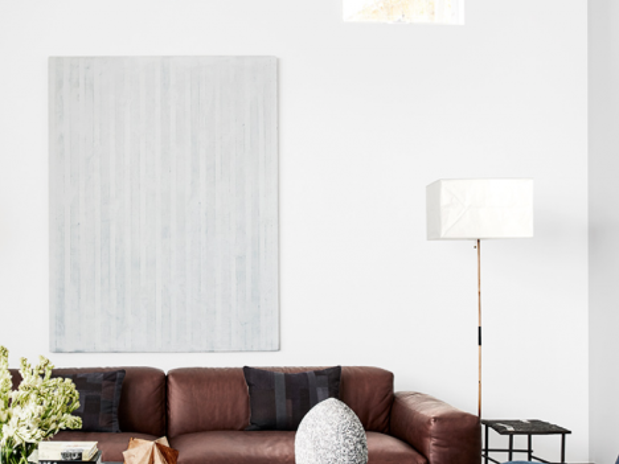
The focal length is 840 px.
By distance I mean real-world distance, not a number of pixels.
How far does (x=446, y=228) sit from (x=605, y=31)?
1.78 m

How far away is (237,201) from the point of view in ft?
17.3

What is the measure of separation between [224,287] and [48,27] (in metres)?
2.00

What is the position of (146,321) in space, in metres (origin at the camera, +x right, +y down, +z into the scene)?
(-1.02, 0.56, 5.13)

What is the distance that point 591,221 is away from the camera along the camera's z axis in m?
5.64

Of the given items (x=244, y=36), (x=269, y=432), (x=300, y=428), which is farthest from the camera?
(x=244, y=36)

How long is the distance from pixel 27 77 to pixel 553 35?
338 centimetres

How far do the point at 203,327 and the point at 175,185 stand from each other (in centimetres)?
91

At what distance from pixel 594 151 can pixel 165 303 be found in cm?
287

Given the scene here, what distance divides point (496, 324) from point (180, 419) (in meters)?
2.17

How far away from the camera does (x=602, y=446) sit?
17.9 ft

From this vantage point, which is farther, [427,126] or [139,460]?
[427,126]

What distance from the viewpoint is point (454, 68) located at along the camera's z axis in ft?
18.5

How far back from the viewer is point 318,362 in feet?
17.5

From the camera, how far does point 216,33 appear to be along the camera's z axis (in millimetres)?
5366

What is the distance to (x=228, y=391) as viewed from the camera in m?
4.71

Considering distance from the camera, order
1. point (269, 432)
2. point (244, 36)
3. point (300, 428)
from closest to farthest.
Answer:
point (300, 428) < point (269, 432) < point (244, 36)

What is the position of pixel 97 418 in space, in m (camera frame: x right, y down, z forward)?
(-1.14, 1.01, 4.37)

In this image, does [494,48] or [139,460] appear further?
[494,48]

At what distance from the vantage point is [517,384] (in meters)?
5.57

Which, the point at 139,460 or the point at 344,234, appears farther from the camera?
the point at 344,234

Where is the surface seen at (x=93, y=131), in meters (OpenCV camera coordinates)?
(-1.36, -0.63, 5.19)

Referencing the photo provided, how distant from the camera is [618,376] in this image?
528cm
